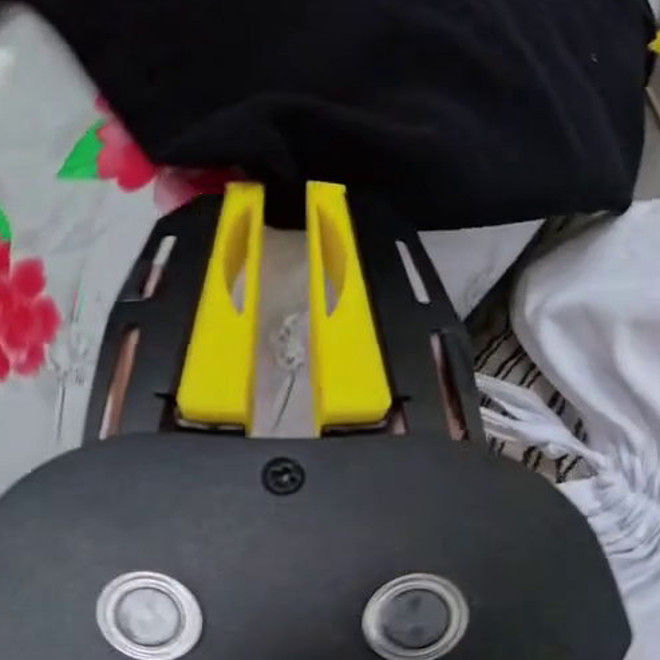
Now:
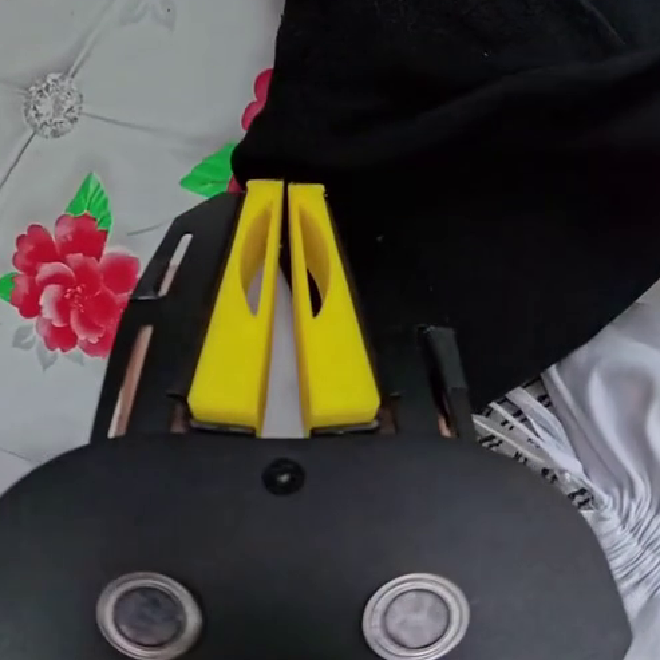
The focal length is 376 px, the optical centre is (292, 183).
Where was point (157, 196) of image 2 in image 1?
[43, 195]
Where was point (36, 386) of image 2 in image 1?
out of view
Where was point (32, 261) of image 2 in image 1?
out of view
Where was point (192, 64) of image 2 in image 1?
[46, 79]
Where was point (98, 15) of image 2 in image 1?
out of view
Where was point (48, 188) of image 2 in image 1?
out of view
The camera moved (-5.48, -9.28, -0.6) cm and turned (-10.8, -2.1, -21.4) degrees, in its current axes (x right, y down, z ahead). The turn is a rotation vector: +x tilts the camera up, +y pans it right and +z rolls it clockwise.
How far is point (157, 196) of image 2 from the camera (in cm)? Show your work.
Match in image 1: (43, 195)
Lens distortion: too large to triangulate
Depth ≈ 20.5 cm
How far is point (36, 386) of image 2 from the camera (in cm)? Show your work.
Match in image 1: out of view, so can't triangulate
Depth ≈ 19.9 cm
